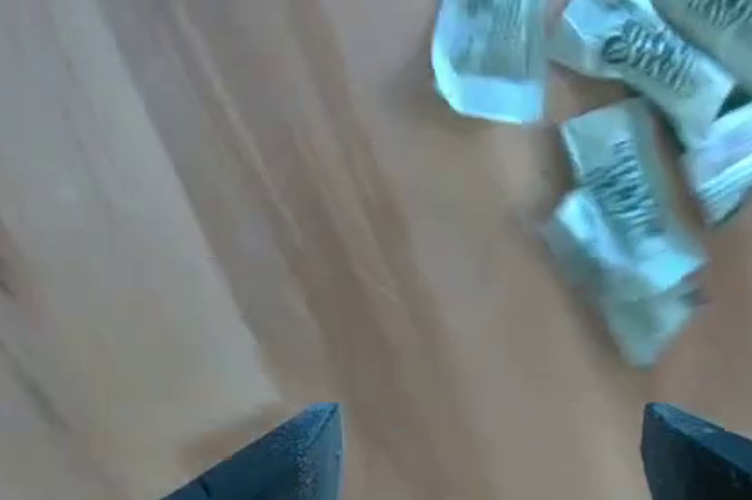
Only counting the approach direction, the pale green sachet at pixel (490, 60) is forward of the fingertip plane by 8.9 centimeters.
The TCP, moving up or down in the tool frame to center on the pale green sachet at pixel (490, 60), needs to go 6.7 centimeters up.
